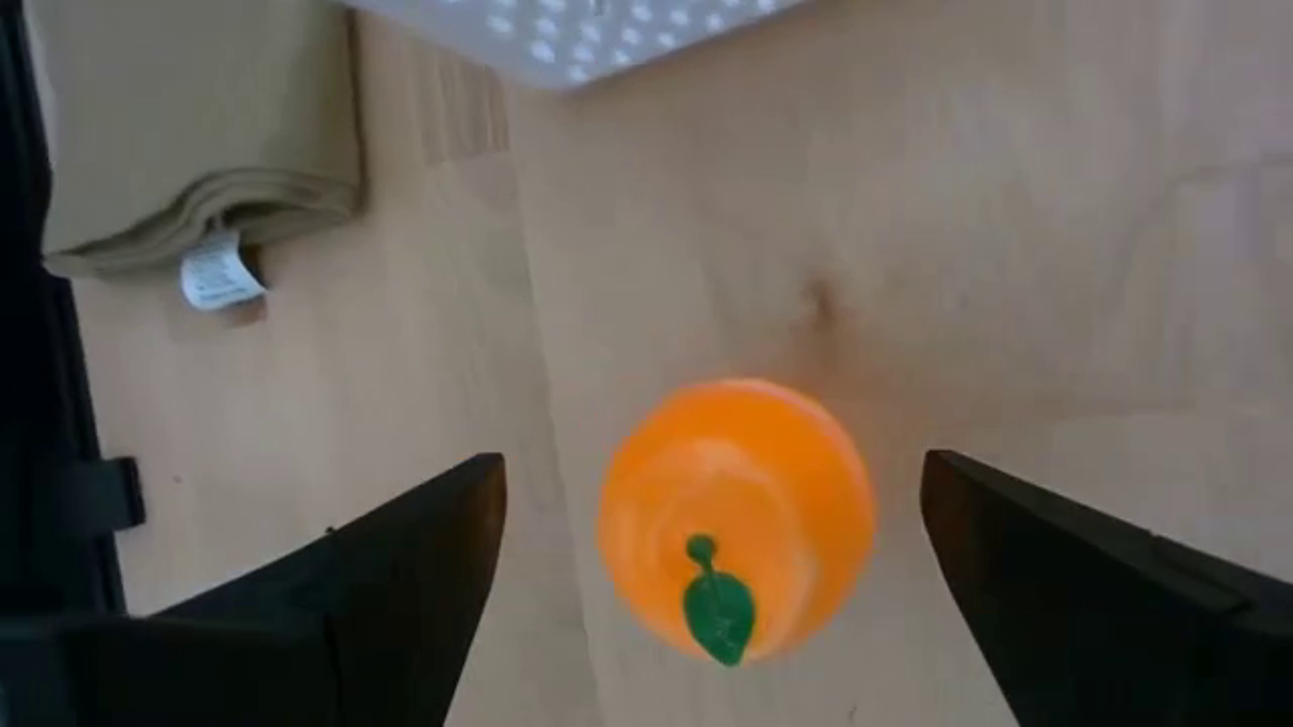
width across the orange	5.0 centimeters
depth to the orange	10.4 centimeters
